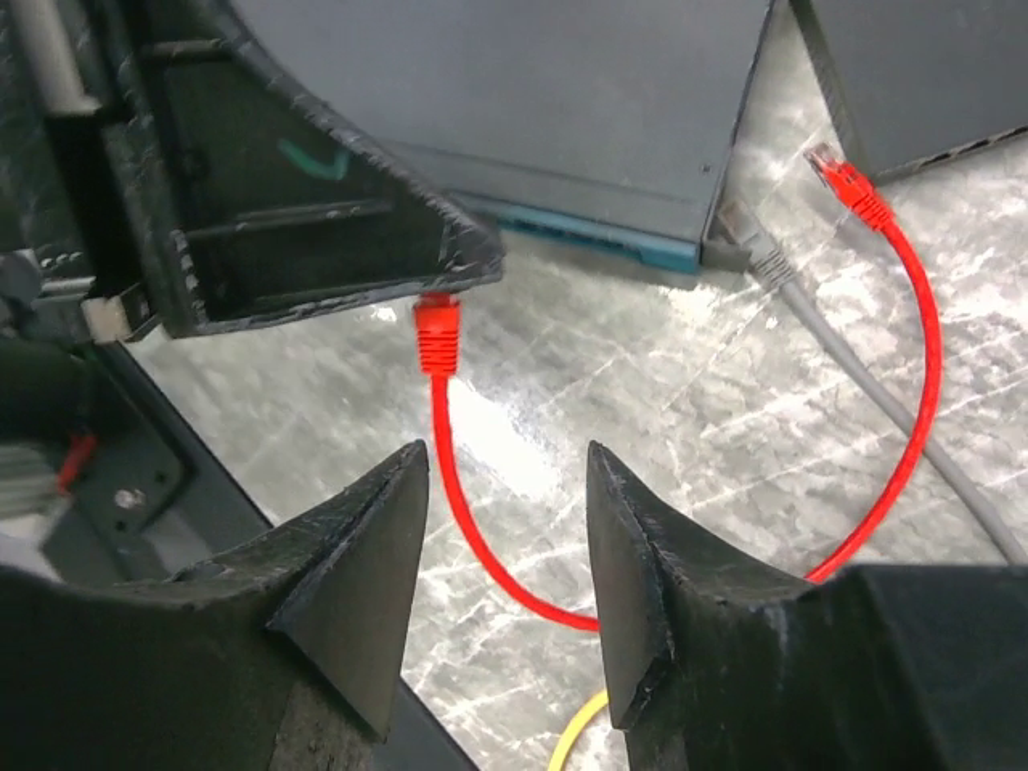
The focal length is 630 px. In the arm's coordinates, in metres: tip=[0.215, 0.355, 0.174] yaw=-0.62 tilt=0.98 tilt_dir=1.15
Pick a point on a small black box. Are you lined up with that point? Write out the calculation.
Small black box: at (922, 79)
Where the gripper would land if it went straight down: (612, 445)
Offset right in the image ≈ 0.131 m
Offset up in the image ≈ 0.147 m
Image right, in the arm's axes = (cos(yaw), sin(yaw)) = (cos(-0.62), sin(-0.62)) = (0.814, -0.581)
Image up, in the arm's axes = (-sin(yaw), cos(yaw)) = (0.581, 0.814)
Move = offset right × image right + offset up × image up = 0.131 × (0.814, -0.581) + 0.147 × (0.581, 0.814) = (0.192, 0.044) m
Target = tip + move = (0.215, 0.355) + (0.192, 0.044) = (0.407, 0.399) m
Distance to move = √(0.192² + 0.044²) = 0.197 m
Lined up (within 0.02 m)? 0.197 ≥ 0.02, so no
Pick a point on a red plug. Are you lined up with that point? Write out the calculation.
Red plug: at (840, 175)
Where the gripper would land if it went straight down: (612, 445)
Offset right in the image ≈ 0.101 m
Offset up in the image ≈ 0.115 m
Image right, in the arm's axes = (cos(yaw), sin(yaw)) = (cos(-0.62), sin(-0.62)) = (0.814, -0.581)
Image up, in the arm's axes = (-sin(yaw), cos(yaw)) = (0.581, 0.814)
Move = offset right × image right + offset up × image up = 0.101 × (0.814, -0.581) + 0.115 × (0.581, 0.814) = (0.149, 0.035) m
Target = tip + move = (0.215, 0.355) + (0.149, 0.035) = (0.364, 0.390) m
Distance to move = √(0.149² + 0.035²) = 0.153 m
Lined up (within 0.02 m)? 0.153 ≥ 0.02, so no
